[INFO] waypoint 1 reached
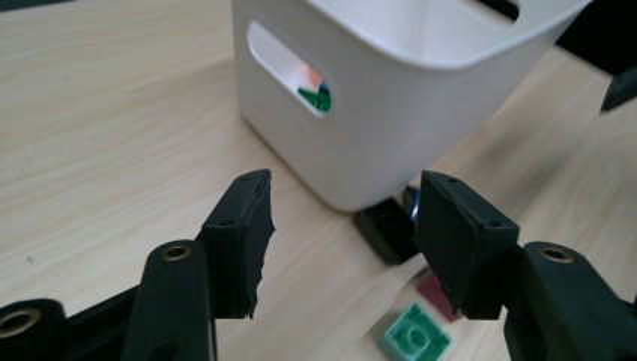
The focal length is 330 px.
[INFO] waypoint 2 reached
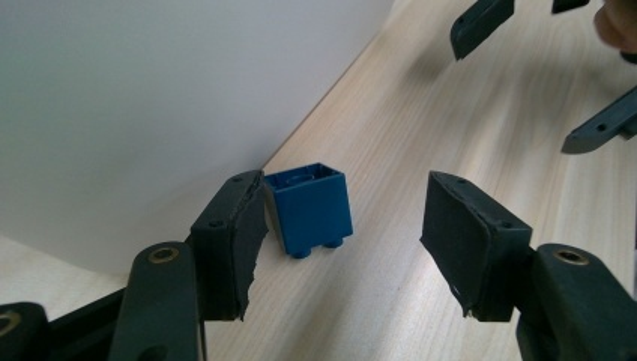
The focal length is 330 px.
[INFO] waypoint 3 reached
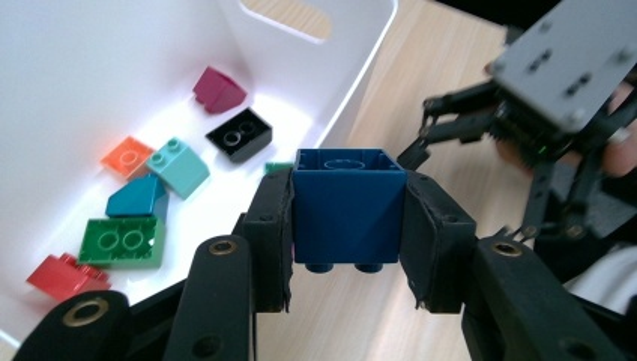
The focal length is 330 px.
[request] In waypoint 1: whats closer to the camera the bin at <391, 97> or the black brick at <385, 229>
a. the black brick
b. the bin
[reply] b
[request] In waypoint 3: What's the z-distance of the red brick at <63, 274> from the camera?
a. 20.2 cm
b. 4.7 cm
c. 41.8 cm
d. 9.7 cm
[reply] a
